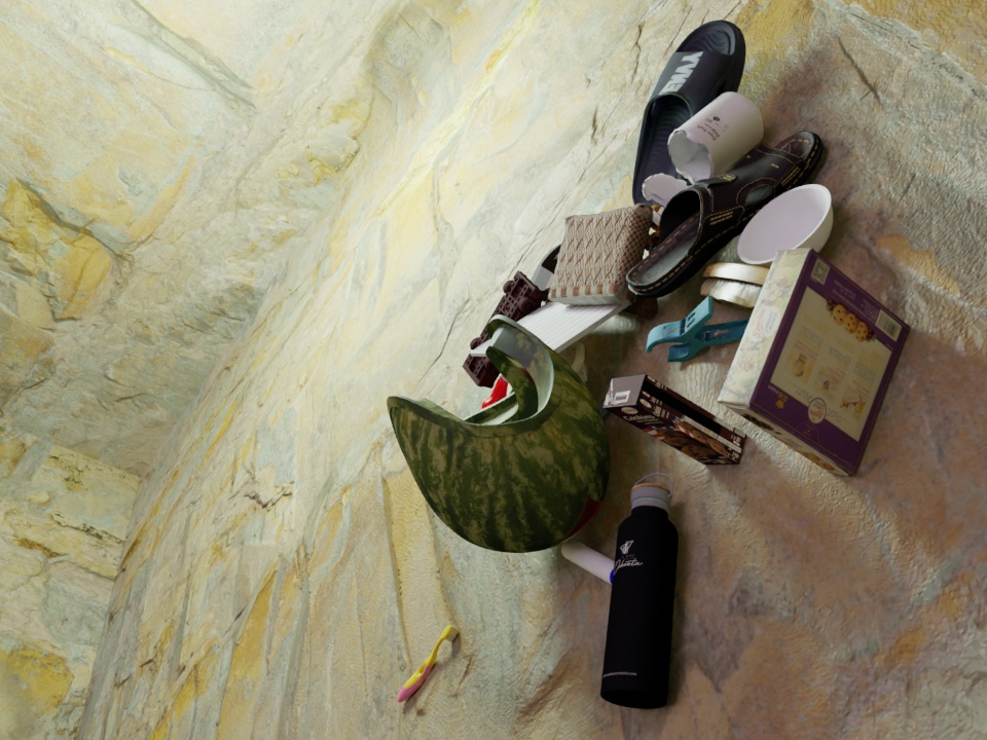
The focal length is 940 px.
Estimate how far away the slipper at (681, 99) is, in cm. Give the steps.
Opposite edges: (743, 36), (632, 196)
Physical size parallel to the image plane ~ 25.0 cm
Apparent size = sqrt((743 - 632)**2 + (196 - 36)**2) = 195 px
Distance = focal length * physical size / apparent size = 940 * 25.0 / 195 = 120.5 cm
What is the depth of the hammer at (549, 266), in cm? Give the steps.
Opposite edges: (544, 257), (652, 319)
Physical size parallel to the image plane ~ 17.2 cm
Apparent size = sqrt((652 - 544)**2 + (319 - 257)**2) = 125 px
Distance = focal length * physical size / apparent size = 940 * 17.2 / 125 = 129.3 cm
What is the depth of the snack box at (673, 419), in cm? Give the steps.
Opposite edges: (609, 383), (741, 456)
Physical size parallel to the image plane ~ 14.7 cm
Apparent size = sqrt((741 - 609)**2 + (456 - 383)**2) = 151 px
Distance = focal length * physical size / apparent size = 940 * 14.7 / 151 = 91.5 cm
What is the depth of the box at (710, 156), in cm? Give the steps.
Opposite edges: (642, 195), (758, 107)
Physical size parallel to the image plane ~ 17.5 cm
Apparent size = sqrt((758 - 642)**2 + (195 - 107)**2) = 146 px
Distance = focal length * physical size / apparent size = 940 * 17.5 / 146 = 112.7 cm
